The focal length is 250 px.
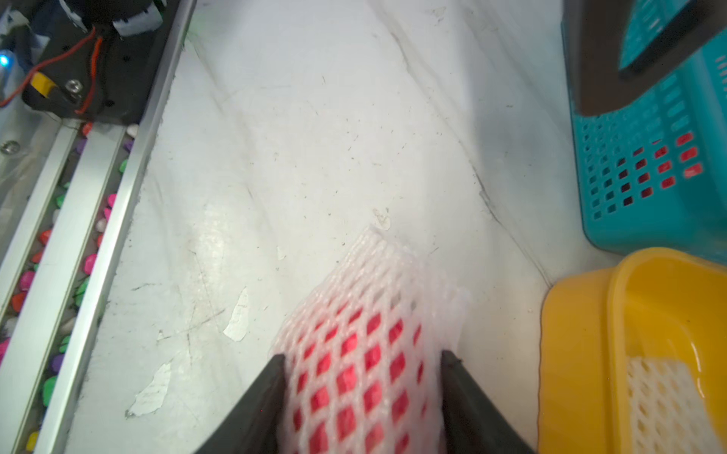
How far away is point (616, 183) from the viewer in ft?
0.652

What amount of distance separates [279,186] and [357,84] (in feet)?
0.387

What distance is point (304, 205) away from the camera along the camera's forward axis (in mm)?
196

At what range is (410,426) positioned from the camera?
2.68 inches

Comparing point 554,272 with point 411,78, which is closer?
point 554,272

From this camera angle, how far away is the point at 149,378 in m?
0.151

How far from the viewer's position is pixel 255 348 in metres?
0.164

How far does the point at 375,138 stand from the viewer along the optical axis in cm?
22.3

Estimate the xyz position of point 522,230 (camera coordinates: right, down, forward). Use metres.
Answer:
(0.142, 0.007, 0.220)

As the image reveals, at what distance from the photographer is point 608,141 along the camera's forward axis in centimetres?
21.1

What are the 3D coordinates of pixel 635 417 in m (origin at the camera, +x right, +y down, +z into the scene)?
(0.159, 0.105, 0.147)

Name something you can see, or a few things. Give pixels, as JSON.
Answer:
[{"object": "netted apple", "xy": [366, 298]}]

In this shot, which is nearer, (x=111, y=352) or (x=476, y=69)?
(x=111, y=352)

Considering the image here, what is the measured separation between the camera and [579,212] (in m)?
0.236

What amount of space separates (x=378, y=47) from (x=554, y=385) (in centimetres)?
29.7

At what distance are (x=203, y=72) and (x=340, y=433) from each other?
258 mm

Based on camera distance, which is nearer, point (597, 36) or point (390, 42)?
point (597, 36)

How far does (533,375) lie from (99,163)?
347mm
